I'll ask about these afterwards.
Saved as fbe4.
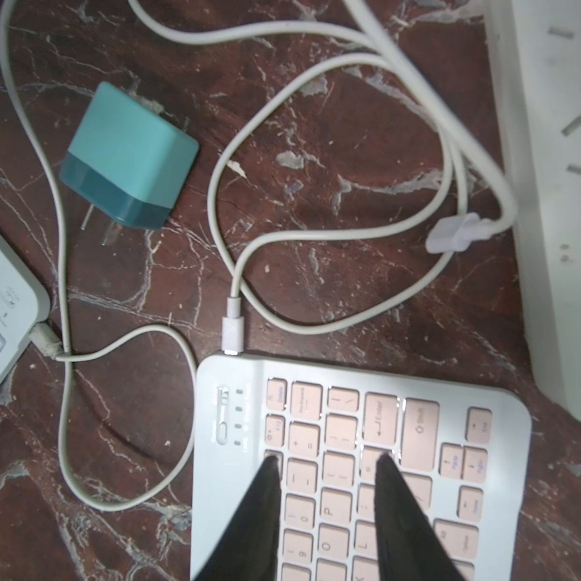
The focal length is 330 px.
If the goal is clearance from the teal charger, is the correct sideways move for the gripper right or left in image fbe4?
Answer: right
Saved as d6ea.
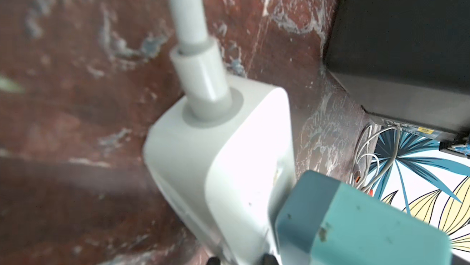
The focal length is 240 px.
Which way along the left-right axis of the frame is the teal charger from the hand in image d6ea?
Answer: right
